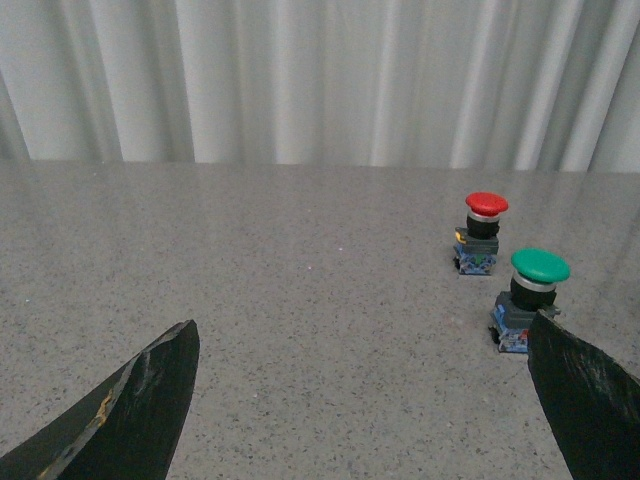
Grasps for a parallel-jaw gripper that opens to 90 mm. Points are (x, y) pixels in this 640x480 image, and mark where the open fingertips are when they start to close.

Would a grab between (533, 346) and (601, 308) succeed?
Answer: No

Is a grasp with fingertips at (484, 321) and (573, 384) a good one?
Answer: No

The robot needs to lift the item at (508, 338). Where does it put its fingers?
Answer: [[488, 282], [576, 309]]

